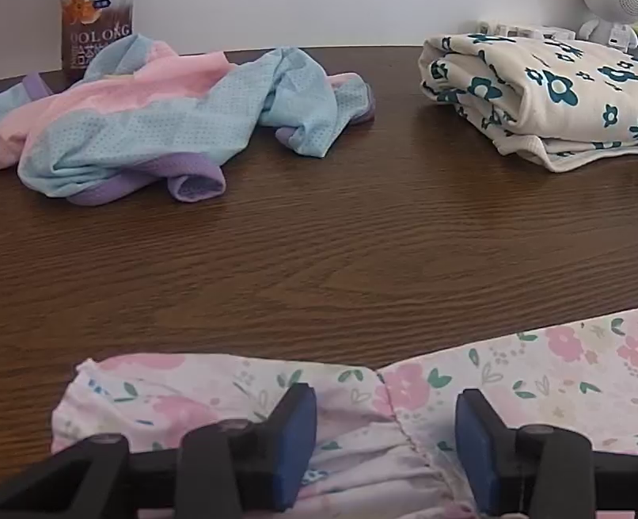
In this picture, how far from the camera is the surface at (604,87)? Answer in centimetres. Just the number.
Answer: 33.3
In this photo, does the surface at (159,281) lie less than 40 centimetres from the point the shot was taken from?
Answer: yep
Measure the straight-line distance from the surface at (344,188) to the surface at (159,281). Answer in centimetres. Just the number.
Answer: 11.0
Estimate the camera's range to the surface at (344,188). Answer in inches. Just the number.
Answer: 11.5
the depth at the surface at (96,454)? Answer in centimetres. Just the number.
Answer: 8.6
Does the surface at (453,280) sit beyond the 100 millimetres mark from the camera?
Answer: yep
